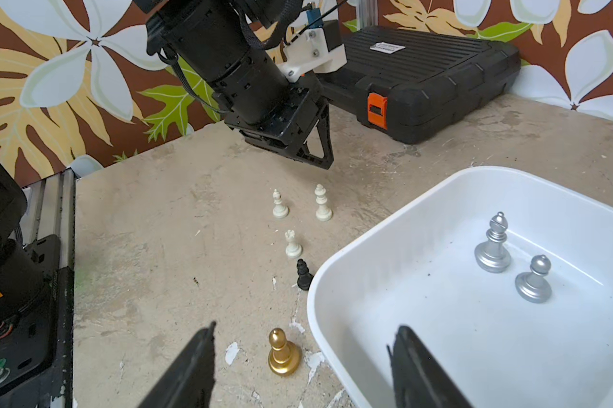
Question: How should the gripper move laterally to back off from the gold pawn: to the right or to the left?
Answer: Right

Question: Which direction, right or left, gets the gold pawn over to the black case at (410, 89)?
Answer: Right

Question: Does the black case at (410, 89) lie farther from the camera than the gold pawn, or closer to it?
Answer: Farther

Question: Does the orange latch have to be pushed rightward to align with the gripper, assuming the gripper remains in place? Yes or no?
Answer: No

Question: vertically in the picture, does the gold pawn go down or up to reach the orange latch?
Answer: Up

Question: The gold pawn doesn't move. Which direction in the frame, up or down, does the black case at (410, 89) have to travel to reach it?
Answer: Down

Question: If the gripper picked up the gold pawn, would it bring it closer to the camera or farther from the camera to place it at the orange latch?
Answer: Farther

